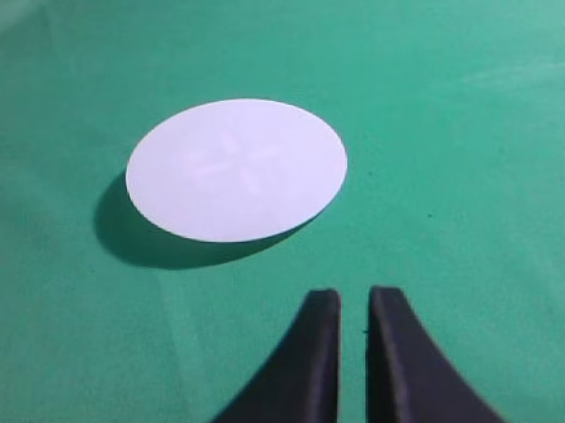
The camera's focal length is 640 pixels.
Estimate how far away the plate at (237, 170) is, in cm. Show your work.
Real size ≈ 11.8 cm
Edge pixels: (125, 177), (347, 163)
Size in the image = √((347 - 125)² + (177 - 163)²) = 222 px
Distance from the camera = focal length × real size / size in the image = 640 × 11.8 / 222 = 34.0 cm
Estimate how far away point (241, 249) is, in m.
0.309
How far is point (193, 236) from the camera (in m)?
0.309
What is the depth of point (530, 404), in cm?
23.0
